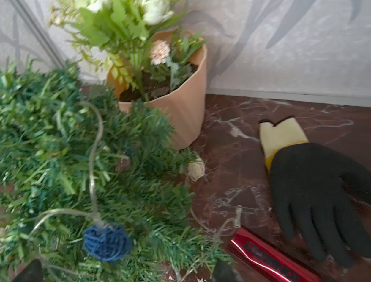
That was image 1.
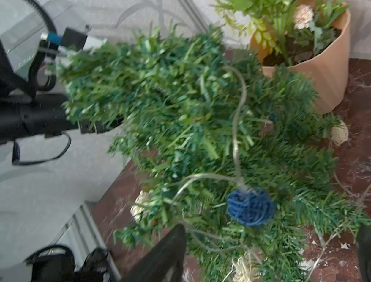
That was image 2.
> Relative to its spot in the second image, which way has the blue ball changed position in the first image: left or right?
Left
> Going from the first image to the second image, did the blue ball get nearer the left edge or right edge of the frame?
Right edge
